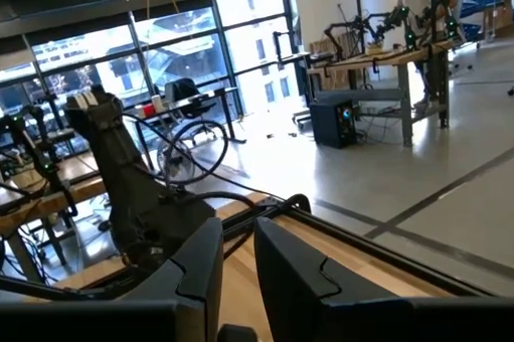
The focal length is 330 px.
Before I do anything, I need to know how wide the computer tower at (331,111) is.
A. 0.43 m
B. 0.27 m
A.
